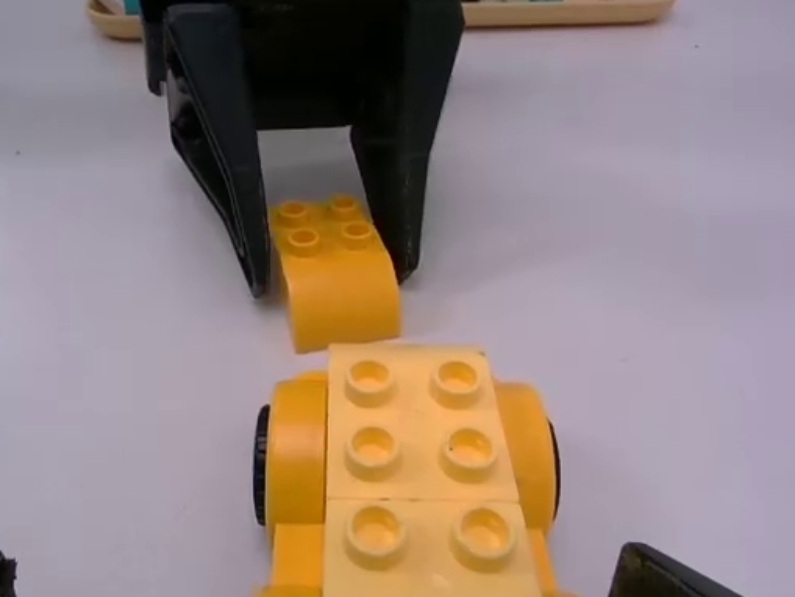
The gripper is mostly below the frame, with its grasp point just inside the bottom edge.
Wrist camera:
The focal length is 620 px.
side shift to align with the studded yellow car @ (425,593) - right by 1.6cm
